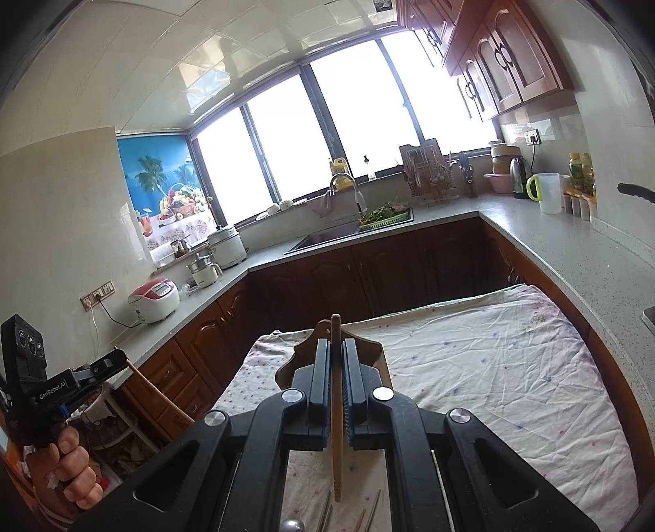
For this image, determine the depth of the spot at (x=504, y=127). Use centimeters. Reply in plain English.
From where the picture was taken, the spot at (x=504, y=127) is about 132.4 cm away.
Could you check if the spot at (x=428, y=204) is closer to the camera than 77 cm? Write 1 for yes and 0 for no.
0
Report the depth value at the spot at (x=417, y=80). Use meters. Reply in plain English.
The spot at (x=417, y=80) appears at a camera distance of 1.418 m.
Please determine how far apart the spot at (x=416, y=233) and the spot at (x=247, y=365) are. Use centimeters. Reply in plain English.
distance from the spot at (x=416, y=233) to the spot at (x=247, y=365) is roughly 99.8 cm
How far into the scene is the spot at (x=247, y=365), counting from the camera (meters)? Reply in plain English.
Along the camera's viewing axis, the spot at (x=247, y=365) is 0.633 m out.
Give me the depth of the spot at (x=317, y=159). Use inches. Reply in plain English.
Measured from the camera, the spot at (x=317, y=159) is 75.6 in away.
